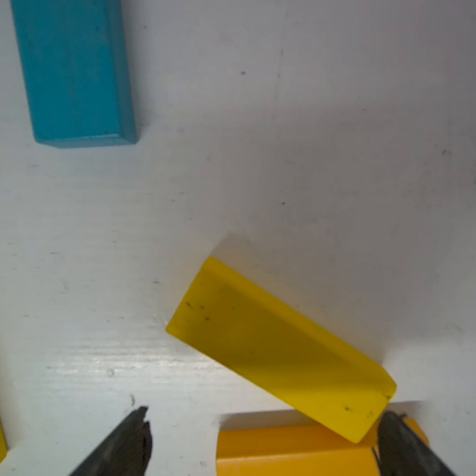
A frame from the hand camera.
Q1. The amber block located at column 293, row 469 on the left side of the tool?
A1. No.

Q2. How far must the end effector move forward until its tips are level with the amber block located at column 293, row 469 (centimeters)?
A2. 1.3 cm.

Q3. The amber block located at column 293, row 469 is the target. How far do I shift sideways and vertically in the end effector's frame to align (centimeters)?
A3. Right by 1.6 cm, down by 4.1 cm.

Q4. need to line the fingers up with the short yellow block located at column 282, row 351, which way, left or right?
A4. Right.

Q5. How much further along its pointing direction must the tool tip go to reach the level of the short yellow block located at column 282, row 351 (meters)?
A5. 0.025 m.

